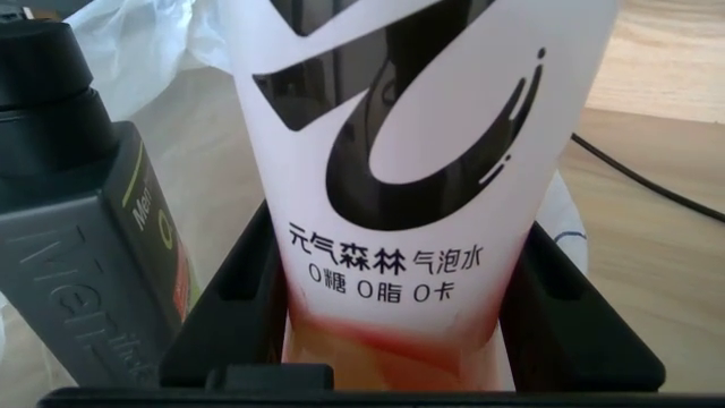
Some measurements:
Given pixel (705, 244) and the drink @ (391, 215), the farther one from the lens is pixel (705, 244).
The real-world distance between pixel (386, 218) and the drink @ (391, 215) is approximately 0.1 cm.
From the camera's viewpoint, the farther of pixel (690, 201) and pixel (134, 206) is pixel (690, 201).
